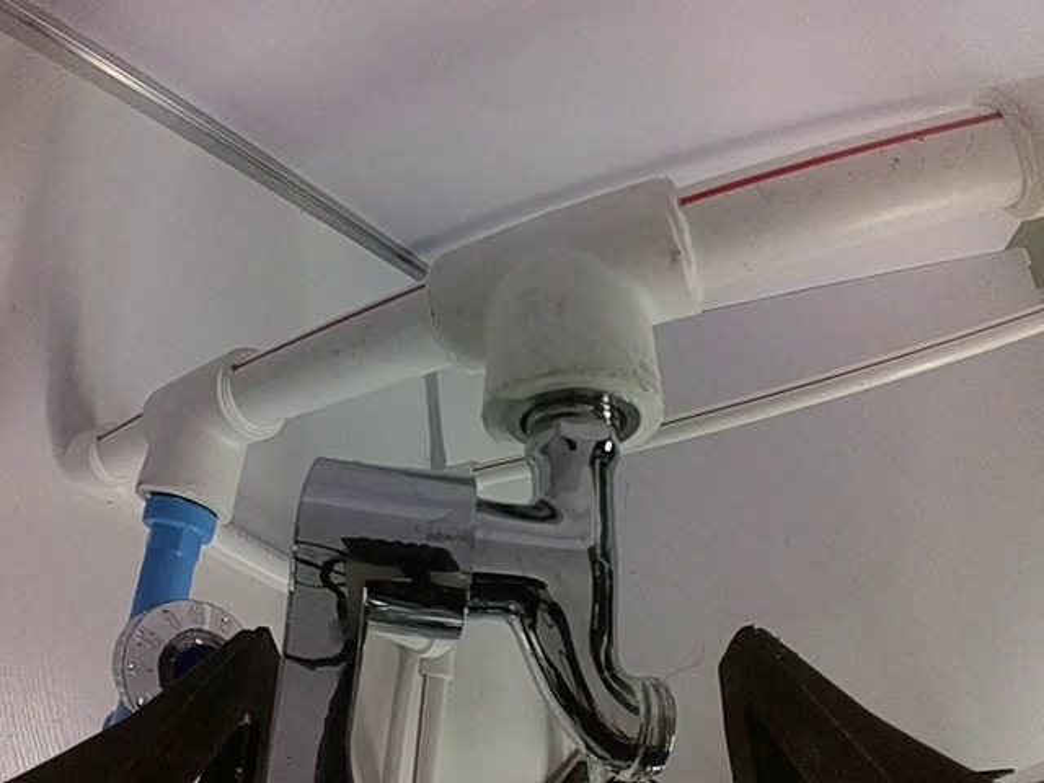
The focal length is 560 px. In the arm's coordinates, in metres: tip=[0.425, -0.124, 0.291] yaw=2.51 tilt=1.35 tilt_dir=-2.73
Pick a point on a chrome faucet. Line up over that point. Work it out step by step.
Chrome faucet: at (400, 550)
Spot straight below the gripper: (510, 662)
Error right in the image ~ -0.019 m
Error up in the image ~ 0.019 m
Image right, in the arm's axes = (cos(yaw), sin(yaw)) = (cos(2.51), sin(2.51)) = (-0.807, 0.590)
Image up, in the arm's axes = (-sin(yaw), cos(yaw)) = (-0.590, -0.807)
Move = error right * image right + error up * image up = -0.019 * (-0.807, 0.590) + 0.019 * (-0.590, -0.807) = (0.004, -0.027) m
Goal = tip + move = (0.425, -0.124) + (0.004, -0.027) = (0.429, -0.151) m
Length of the move = sqrt(0.004**2 + (-0.027)**2) = 0.027 m
Already lined up (within 0.02 m)? 0.027 >= 0.02, so no
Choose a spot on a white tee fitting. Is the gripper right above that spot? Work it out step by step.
White tee fitting: at (198, 433)
Spot straight below the gripper: (510, 662)
Error right in the image ~ 0.007 m, after correcting for the viewing angle (in raw pixels, the point is left of the landing spot)
Error up in the image ~ 0.077 m
Image right, in the arm's axes = (cos(yaw), sin(yaw)) = (cos(2.51), sin(2.51)) = (-0.807, 0.590)
Image up, in the arm's axes = (-sin(yaw), cos(yaw)) = (-0.590, -0.807)
Move = error right * image right + error up * image up = 0.007 * (-0.807, 0.590) + 0.077 * (-0.590, -0.807) = (-0.051, -0.058) m
Goal = tip + move = (0.425, -0.124) + (-0.051, -0.058) = (0.374, -0.182) m
Length of the move = sqrt((-0.051)**2 + (-0.058)**2) = 0.077 m
Lined up (within 0.02 m)? 0.077 >= 0.02, so no
